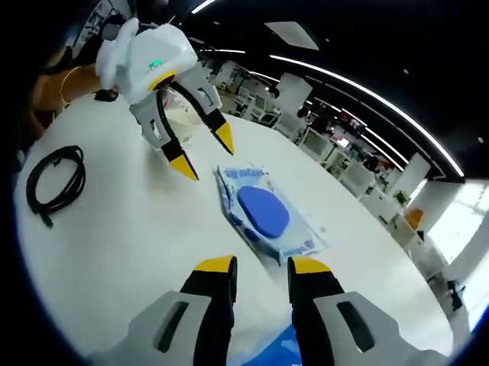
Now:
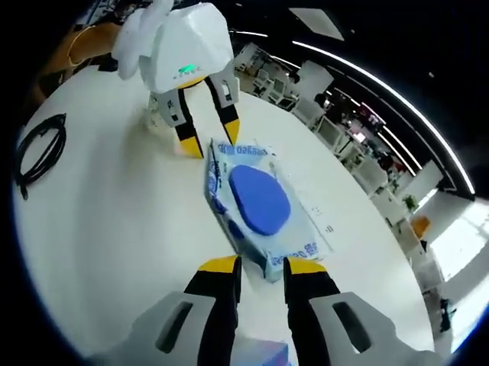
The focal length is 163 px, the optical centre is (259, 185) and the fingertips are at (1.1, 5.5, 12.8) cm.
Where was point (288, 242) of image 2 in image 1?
[291, 241]
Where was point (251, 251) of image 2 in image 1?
[267, 249]
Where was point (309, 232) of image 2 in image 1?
[306, 233]
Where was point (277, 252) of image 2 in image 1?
[284, 248]
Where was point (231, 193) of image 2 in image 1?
[241, 208]
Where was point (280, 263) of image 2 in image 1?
[288, 255]
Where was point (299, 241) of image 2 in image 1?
[300, 239]
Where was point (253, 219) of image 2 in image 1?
[262, 227]
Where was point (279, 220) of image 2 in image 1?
[281, 226]
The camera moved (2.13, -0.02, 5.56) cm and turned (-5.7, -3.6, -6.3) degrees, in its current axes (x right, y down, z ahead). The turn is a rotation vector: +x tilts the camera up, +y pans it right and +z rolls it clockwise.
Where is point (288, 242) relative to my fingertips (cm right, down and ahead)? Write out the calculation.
In image 1: (291, 241)
Lens distortion: small
With the camera's turn undone = (291, 241) rotated by (5.7, 3.6, 6.3) degrees = (295, 228)
Shift in y = 228 - 242 = -14 px
Pixels from centre = 228 - 185 = 43 px
Depth = (focal length * move down - pixels from centre * move ahead) / shift = (163 * (-0.02) - 43 * 5.56) / (-14) = (-3.26 - 239.08) / (-14) = -242.34 / (-14) = 17.3 cm
Right of the camera ~ 3.2 cm
Down from the camera ~ 6.5 cm
Offset = (right, down, depth) - fingertips = (3.2, 6.5, 17.3) - (1.1, 5.5, 12.8) = (2.1, 1.0, 4.5) cm
Would the fingertips close on that exact spot? no
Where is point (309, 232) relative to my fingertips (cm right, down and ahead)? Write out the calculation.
In image 1: (306, 233)
Lens distortion: small
With the camera's turn undone = (306, 233) rotated by (5.7, 3.6, 6.3) degrees = (311, 222)
Shift in y = 222 - 232 = -10 px
Pixels from centre = 222 - 185 = 37 px
Depth = (focal length * move down - pixels from centre * move ahead) / shift = (163 * (-0.02) - 37 * 5.56) / (-10) = (-3.26 - 205.72) / (-10) = -208.98 / (-10) = 20.9 cm
Right of the camera ~ 6.8 cm
Down from the camera ~ 6.5 cm
Offset = (right, down, depth) - fingertips = (6.8, 6.5, 20.9) - (1.1, 5.5, 12.8) = (5.7, 1.0, 8.1) cm
Would the fingertips close on that exact spot? no
